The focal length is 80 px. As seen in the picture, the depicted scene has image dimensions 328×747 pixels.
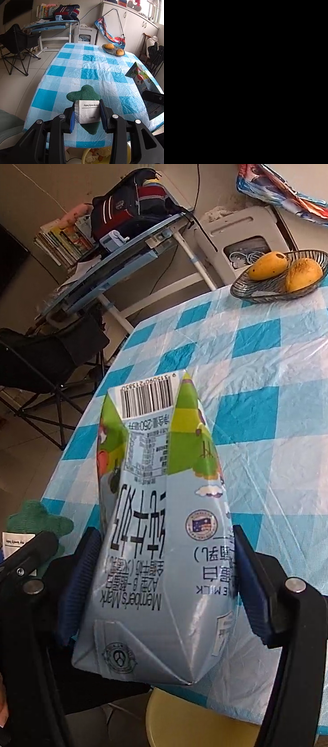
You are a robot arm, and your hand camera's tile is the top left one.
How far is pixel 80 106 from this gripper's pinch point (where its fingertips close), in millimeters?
36

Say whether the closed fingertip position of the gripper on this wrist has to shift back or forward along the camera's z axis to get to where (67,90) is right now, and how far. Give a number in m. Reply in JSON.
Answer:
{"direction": "forward", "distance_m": 0.064}

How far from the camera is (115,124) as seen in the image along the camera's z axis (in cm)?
6.3

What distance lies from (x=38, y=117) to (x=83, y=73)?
0.184m

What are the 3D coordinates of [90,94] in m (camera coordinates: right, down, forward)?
(0.013, 0.019, 0.114)

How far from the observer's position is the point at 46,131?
0.063 metres

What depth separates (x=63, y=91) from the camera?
0.191 metres

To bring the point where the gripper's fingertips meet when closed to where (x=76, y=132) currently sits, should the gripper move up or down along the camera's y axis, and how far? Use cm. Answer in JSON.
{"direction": "down", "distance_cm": 5.9}

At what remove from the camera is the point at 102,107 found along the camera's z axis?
0.094 m

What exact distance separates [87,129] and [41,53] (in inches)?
59.66

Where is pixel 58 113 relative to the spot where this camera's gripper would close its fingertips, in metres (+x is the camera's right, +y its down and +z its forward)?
(-0.059, 0.030, 0.018)

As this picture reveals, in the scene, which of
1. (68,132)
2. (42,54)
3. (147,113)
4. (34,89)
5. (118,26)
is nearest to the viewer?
(68,132)

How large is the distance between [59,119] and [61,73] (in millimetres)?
188

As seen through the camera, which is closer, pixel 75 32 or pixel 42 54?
pixel 75 32

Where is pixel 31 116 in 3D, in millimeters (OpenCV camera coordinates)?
(-111, 74, 131)

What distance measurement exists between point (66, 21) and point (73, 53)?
0.724 m

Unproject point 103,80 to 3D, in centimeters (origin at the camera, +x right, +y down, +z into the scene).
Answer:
(6.8, -0.7, 23.5)

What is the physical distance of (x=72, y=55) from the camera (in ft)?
1.091

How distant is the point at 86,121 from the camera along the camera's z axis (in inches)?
3.59

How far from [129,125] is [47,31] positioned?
1645 millimetres

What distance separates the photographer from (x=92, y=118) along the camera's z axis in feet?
0.306

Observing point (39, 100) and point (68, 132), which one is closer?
point (68, 132)

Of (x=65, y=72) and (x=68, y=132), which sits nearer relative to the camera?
(x=68, y=132)

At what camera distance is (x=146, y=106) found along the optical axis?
102mm

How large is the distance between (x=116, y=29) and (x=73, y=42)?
29.66 inches

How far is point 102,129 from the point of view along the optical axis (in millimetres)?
128

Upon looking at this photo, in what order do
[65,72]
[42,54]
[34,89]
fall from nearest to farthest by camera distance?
[65,72]
[34,89]
[42,54]
